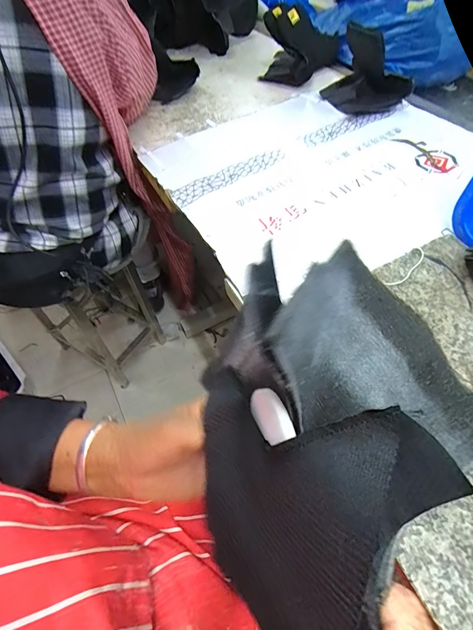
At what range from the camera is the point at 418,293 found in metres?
0.408

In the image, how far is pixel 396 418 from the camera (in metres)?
0.133

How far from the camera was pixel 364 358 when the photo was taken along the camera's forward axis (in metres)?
0.177

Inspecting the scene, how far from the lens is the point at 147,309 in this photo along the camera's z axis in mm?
1174

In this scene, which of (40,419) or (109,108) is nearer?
(40,419)

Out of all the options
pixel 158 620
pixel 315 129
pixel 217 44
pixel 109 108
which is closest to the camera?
pixel 158 620

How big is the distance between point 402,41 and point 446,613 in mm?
935

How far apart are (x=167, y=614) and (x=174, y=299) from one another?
3.757 feet

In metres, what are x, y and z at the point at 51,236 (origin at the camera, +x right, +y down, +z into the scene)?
(-0.335, -0.141, 0.614)

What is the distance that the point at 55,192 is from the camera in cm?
56.2

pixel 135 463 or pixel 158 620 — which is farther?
pixel 158 620

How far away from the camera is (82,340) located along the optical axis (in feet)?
4.016

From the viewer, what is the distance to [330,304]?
151 mm

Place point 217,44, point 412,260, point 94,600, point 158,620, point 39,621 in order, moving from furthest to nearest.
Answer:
point 217,44, point 412,260, point 158,620, point 94,600, point 39,621

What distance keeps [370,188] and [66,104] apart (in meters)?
0.482

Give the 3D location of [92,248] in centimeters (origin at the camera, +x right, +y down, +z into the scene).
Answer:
(-28.9, -13.2, 67.8)

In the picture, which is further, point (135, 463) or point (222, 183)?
point (222, 183)

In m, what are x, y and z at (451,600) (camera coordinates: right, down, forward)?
(0.165, 0.220, 0.261)

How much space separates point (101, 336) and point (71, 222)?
0.707m

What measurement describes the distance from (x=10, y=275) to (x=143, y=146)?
34.7 centimetres

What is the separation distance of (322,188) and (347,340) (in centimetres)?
45.9

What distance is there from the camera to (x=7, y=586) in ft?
0.554

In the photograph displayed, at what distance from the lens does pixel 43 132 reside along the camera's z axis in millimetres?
503
